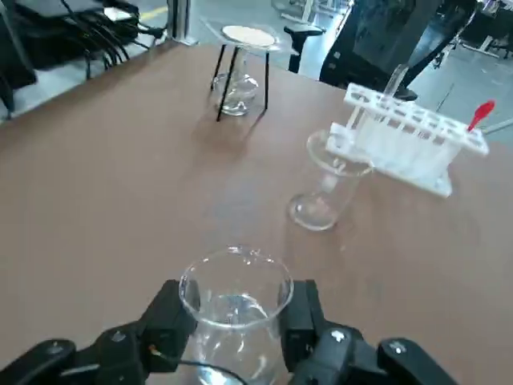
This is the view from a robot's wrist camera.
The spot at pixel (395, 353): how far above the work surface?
19.2 cm.
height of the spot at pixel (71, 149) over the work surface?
0.0 cm.
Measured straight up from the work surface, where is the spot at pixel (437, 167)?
3.6 cm.
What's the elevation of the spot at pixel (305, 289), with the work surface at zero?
16.2 cm.
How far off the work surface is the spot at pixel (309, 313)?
17.0 cm.
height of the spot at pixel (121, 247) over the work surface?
0.0 cm.
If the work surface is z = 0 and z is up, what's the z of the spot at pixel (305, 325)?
17.3 cm.
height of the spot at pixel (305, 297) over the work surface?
16.5 cm.
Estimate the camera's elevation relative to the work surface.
27.9 cm.
